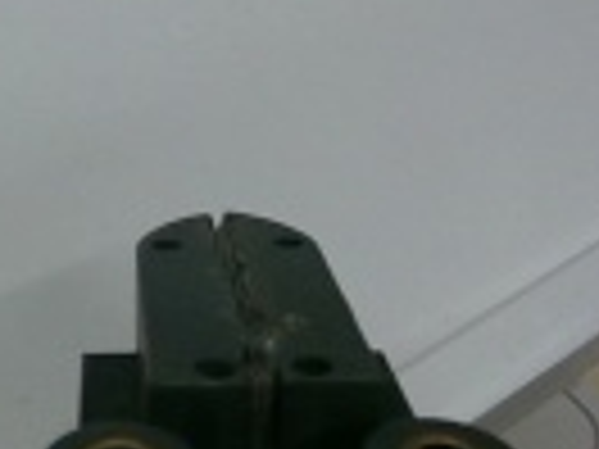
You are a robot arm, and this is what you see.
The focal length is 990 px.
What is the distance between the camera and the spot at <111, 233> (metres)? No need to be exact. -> 0.11
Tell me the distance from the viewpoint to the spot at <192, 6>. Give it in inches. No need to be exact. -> 6
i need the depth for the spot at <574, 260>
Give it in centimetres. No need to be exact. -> 12
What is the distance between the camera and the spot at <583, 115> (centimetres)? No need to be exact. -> 16
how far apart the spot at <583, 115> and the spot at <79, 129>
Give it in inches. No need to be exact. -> 3
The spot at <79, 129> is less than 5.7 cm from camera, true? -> No
